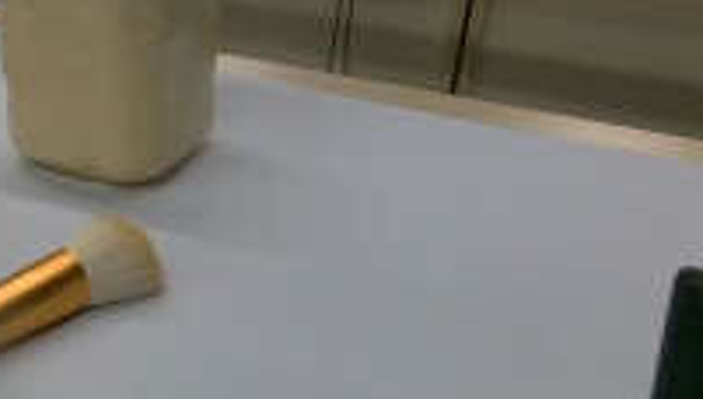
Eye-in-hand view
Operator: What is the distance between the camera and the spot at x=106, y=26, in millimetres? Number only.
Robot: 292
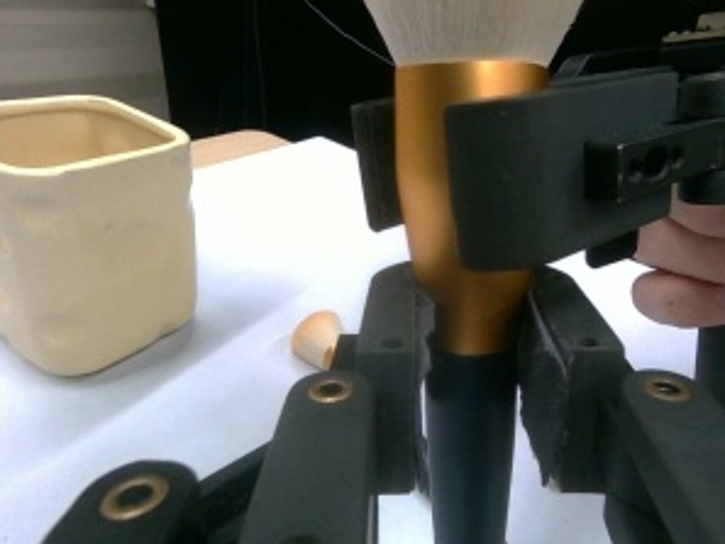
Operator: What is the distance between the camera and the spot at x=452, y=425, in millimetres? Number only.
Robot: 92
